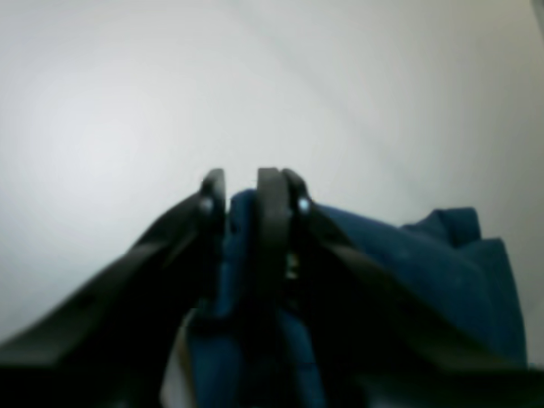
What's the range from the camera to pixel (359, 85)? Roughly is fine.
250 millimetres.
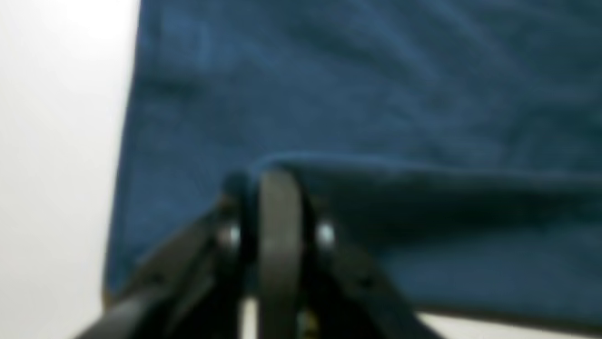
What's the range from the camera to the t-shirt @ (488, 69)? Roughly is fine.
258 millimetres.
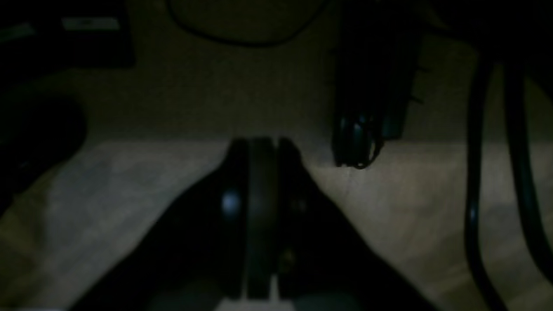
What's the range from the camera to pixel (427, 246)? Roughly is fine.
861 millimetres.
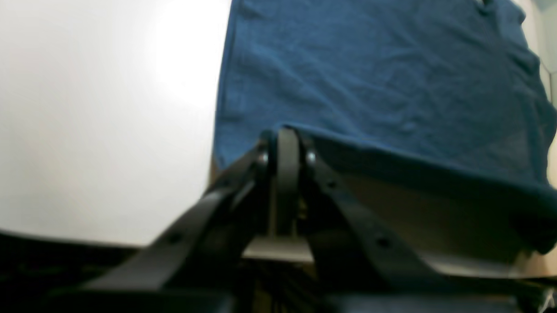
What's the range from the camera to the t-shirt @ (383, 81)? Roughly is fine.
311 millimetres.
